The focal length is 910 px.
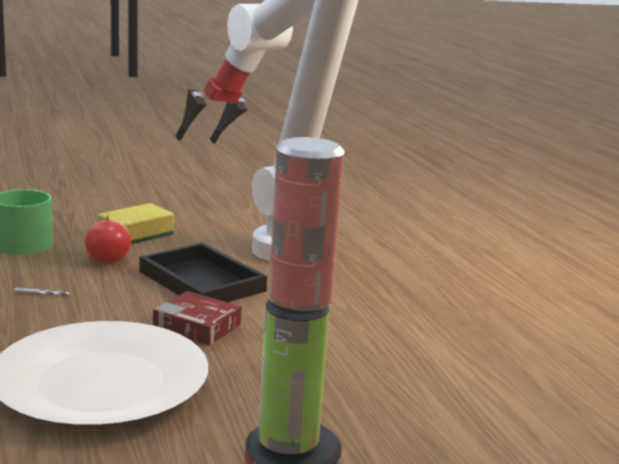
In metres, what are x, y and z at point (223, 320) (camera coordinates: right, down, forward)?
(-0.107, 0.110, 1.130)

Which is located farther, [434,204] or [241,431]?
[434,204]

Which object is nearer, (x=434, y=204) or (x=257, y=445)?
(x=257, y=445)

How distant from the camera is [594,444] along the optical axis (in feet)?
3.13

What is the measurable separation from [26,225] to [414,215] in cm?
68.6

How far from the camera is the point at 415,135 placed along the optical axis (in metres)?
2.25

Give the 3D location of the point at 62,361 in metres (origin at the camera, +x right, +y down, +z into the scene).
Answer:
(-0.284, 0.148, 1.043)

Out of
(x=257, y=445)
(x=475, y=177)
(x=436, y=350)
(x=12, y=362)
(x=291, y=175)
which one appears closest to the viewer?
(x=291, y=175)

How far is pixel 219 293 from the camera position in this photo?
1.22 m

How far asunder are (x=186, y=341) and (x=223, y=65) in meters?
0.59

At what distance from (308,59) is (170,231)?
0.39 m

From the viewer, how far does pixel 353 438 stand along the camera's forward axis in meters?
0.94

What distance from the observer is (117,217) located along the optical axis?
4.671 feet

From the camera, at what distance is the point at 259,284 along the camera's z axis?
126.7 cm

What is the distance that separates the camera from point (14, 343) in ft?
3.41

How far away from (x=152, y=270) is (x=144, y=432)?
401 mm

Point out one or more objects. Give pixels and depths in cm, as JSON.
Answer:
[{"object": "box", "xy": [197, 317], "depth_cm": 112.4}, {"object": "tray", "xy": [203, 273], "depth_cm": 132.1}, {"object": "plate", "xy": [100, 372], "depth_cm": 102.3}]

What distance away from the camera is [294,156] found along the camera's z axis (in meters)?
0.69
